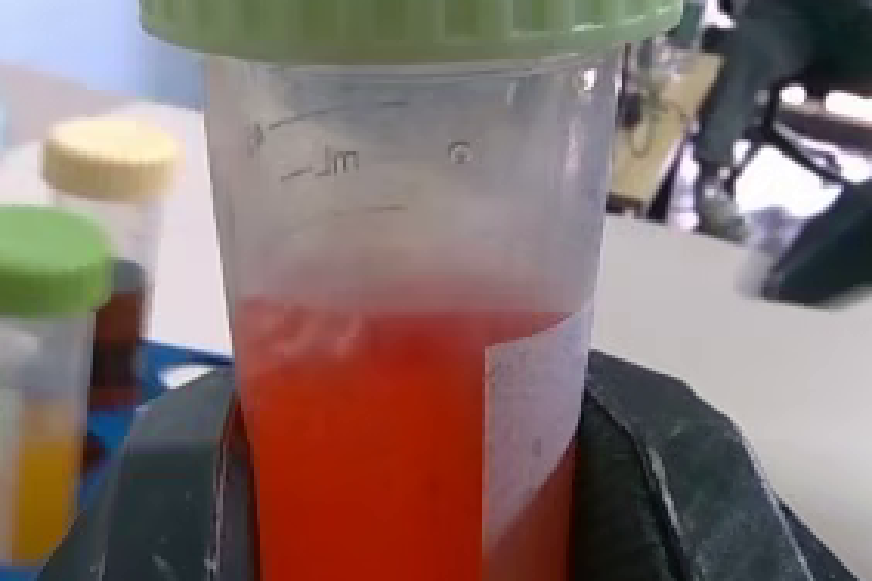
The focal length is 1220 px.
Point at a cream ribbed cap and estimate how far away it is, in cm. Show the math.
Pixel: (122, 162)
Opposite edges: (44, 160), (177, 160)
Size in the image = 177 − 44 = 133 px
Actual size ≈ 3.3 cm
Distance = focal length × actual size / size in the image = 1220 × 3.3 / 133 = 30.3 cm
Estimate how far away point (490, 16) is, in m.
0.067
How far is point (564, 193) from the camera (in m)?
0.075
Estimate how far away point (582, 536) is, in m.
0.084
